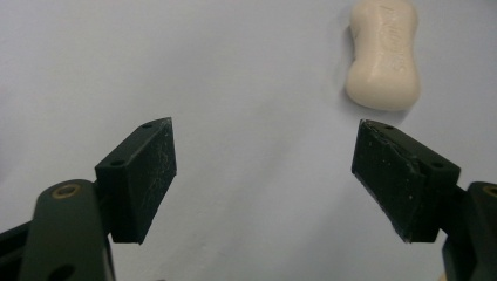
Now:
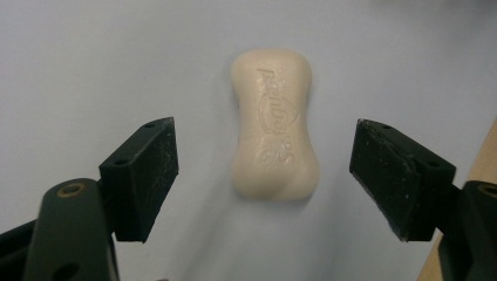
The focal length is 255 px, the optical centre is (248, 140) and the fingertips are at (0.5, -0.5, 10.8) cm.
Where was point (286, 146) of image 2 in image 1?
[400, 61]
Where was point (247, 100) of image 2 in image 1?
[370, 26]
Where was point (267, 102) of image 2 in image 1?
[387, 29]
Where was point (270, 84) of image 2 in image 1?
[389, 17]
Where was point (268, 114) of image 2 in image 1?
[387, 37]
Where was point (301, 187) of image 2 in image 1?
[405, 96]
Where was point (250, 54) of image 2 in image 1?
out of view
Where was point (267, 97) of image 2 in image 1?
[387, 26]
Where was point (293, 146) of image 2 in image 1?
[405, 62]
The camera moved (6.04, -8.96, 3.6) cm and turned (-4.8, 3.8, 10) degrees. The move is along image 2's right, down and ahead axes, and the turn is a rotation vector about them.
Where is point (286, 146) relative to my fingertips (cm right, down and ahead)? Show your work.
Same point in image 1: (400, 61)
Lens distortion: small
With the camera's turn undone = (400, 61) rotated by (4.8, -3.8, -10) degrees = (365, 16)
Disparity in y = 16 - 146 = -130 px
Pixels from centre = 16 - 140 = -124 px
Depth = (focal length · move down - pixels from centre · move ahead) / disparity = (255 · (-8.96) - (-124) · 3.6) / (-130) = (-2284.8 - (-446.4)) / (-130) = -1838.4 / (-130) = 14.1 cm
Right of the camera = (x - centre x) · depth / focal length = (286 - 248) · 14.1 / 255 = 2.1 cm
Down from the camera = (y - centre y) · depth / focal length = (146 - 140) · 14.1 / 255 = 0.3 cm
Offset = (right, down, depth) - fingertips = (2.1, 0.3, 14.1) - (0.5, -0.5, 10.8) = (1.6, 0.8, 3.3) cm
Would closing now pinch that exact spot? no
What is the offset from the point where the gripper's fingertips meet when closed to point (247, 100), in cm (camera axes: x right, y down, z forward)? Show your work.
Same point in image 1: (370, 26)
Lens distortion: small
With the camera's turn undone = (370, 26) rotated by (4.8, -3.8, -10) degrees = (331, -16)
Disparity in y = -16 - 100 = -116 px
Pixels from centre = -16 - 140 = -156 px
Depth = (focal length · move down - pixels from centre · move ahead) / disparity = (255 · (-8.96) - (-156) · 3.6) / (-116) = (-2284.8 - (-561.6)) / (-116) = -1723.2 / (-116) = 14.9 cm
Right of the camera = (x - centre x) · depth / focal length = (247 - 248) · 14.9 / 255 = -0.1 cm
Down from the camera = (y - centre y) · depth / focal length = (100 - 140) · 14.9 / 255 = -2.3 cm
Offset = (right, down, depth) - fingertips = (-0.1, -2.3, 14.9) - (0.5, -0.5, 10.8) = (-0.6, -1.8, 4.1) cm
Would closing now pinch that exact spot? no
